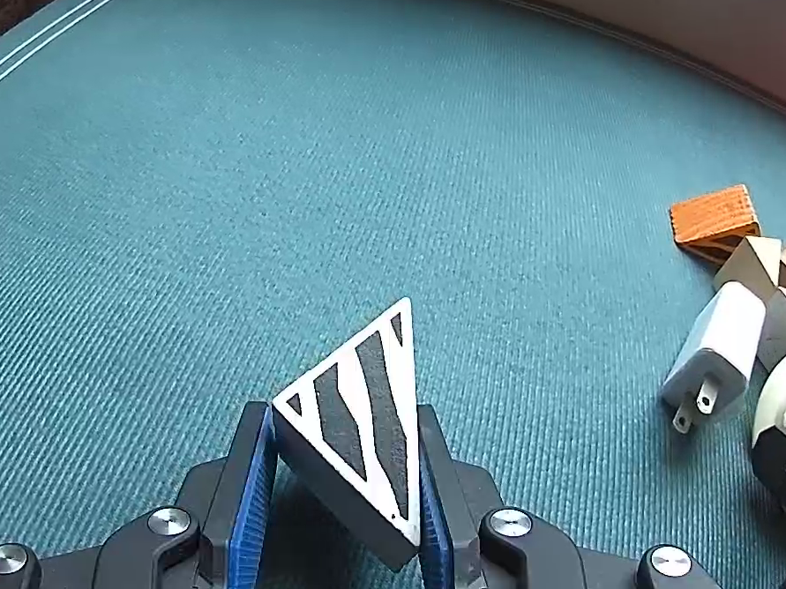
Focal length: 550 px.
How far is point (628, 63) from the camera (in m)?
0.34
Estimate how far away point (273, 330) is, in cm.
15.6
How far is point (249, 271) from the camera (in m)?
0.17
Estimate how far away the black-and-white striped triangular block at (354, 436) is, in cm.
10.3
